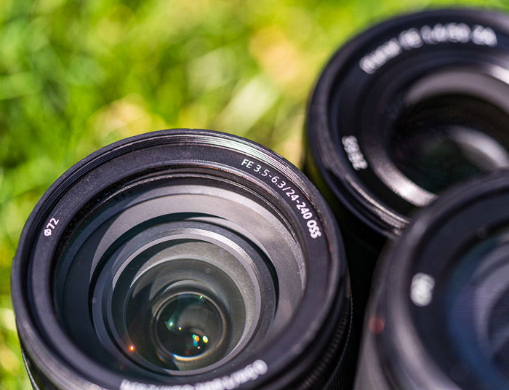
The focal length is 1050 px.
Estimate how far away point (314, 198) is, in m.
0.230
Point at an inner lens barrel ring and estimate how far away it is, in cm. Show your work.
Location: (177, 270)
Edges: (97, 283), (273, 280)
Size in the image = √((273 − 97)² + (283 − 280)²) = 176 px
Real size ≈ 4.2 cm
Depth = focal length × real size / size in the image = 1050 × 4.2 / 176 = 25.1 cm
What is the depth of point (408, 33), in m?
0.301
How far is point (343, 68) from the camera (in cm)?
29.1
